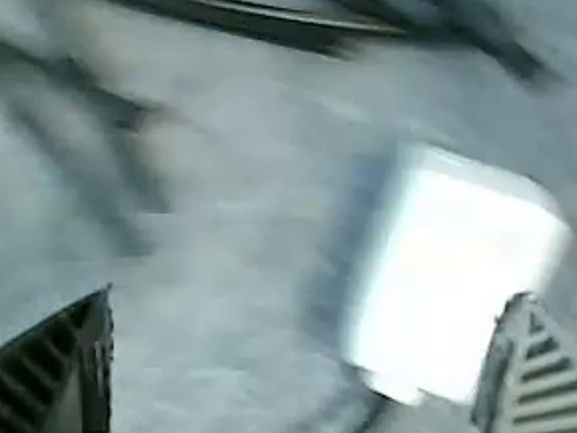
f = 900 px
Please tell me the depth of the surface at column 56, row 134 as seen from the camera. (Unit: mm) Just the number.
Answer: 223
Please tell me the depth of the surface at column 164, row 192 as seen from the camera. (Unit: mm) Just the number.
Answer: 227
Please tell me the depth of the surface at column 282, row 48 as seen from the camera. (Unit: mm) Just the number.
Answer: 214
Please tell me the depth of the surface at column 552, row 398 as seen from the camera. (Unit: mm) Just the number.
Answer: 108
